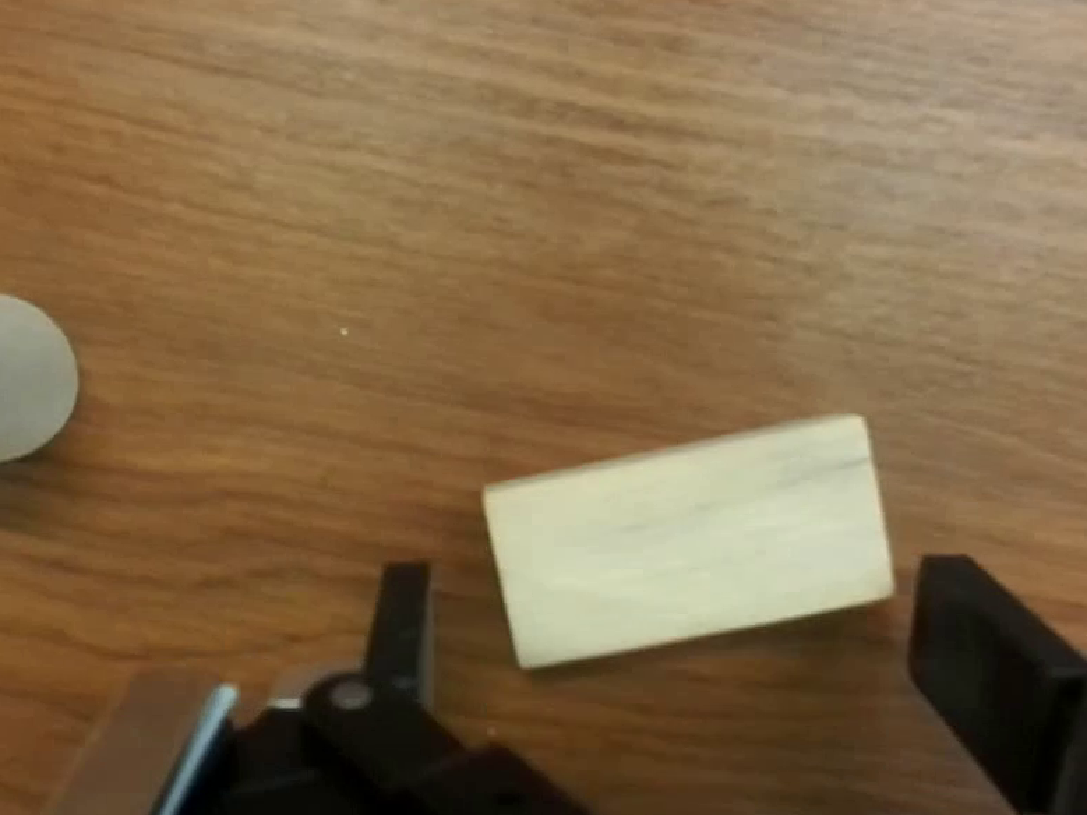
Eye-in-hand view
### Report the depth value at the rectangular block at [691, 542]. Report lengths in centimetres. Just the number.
16.6

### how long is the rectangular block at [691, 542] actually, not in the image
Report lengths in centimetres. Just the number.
6.3

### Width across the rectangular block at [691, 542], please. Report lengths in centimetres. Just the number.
3.1

